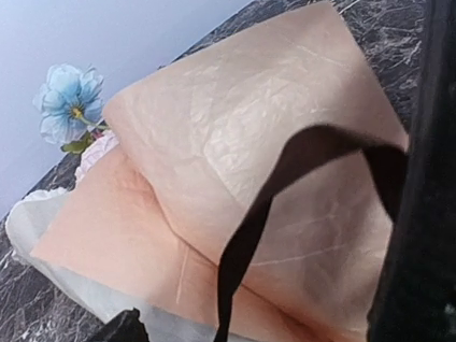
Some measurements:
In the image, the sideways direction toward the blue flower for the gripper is left.
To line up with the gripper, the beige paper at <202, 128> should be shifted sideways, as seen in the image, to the right.
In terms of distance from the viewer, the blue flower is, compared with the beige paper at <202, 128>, farther.
